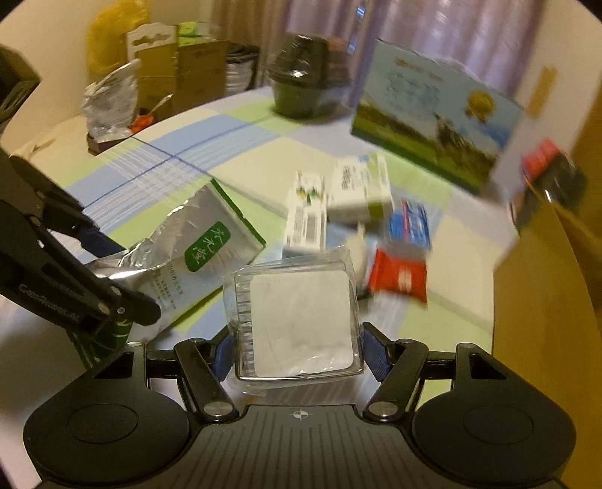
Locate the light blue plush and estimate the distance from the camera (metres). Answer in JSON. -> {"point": null, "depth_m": null}
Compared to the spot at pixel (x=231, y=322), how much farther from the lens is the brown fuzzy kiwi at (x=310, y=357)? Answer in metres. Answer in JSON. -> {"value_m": null}
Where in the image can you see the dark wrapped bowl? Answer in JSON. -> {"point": [301, 83]}
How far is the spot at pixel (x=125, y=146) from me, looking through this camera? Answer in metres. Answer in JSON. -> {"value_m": 0.358}
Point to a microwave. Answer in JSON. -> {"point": null}
